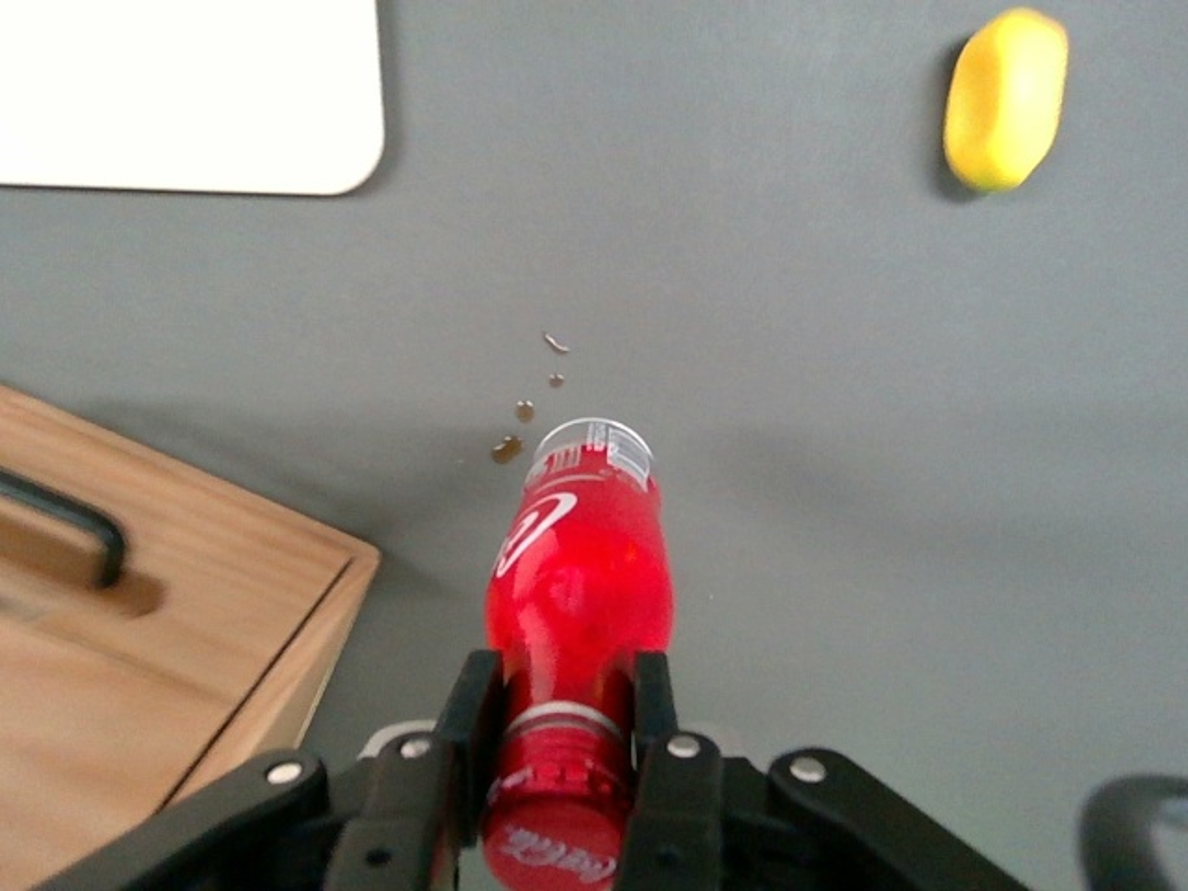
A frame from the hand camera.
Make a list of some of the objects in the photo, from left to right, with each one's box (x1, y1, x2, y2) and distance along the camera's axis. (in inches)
white board: [0, 0, 384, 195], 15.0 in
wooden box: [0, 388, 379, 889], 13.7 in
brown liquid droplet: [492, 436, 523, 464], 17.8 in
yellow foam object: [943, 7, 1069, 191], 13.5 in

